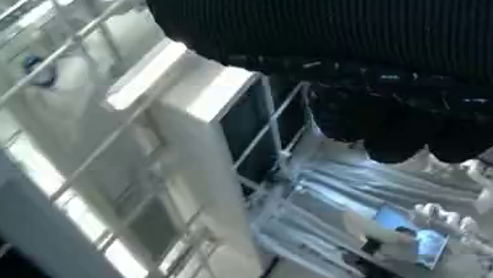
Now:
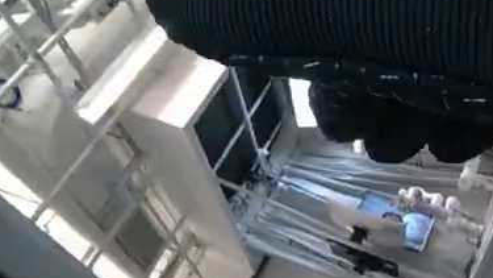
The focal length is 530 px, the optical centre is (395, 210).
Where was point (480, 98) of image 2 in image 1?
on the gripper
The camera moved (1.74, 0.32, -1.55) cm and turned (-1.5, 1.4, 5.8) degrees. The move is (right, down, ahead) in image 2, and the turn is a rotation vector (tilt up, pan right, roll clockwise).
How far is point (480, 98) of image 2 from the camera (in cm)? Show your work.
Same point in image 1: it moves with the camera, so can't triangulate
Estimated depth: about 8.6 cm
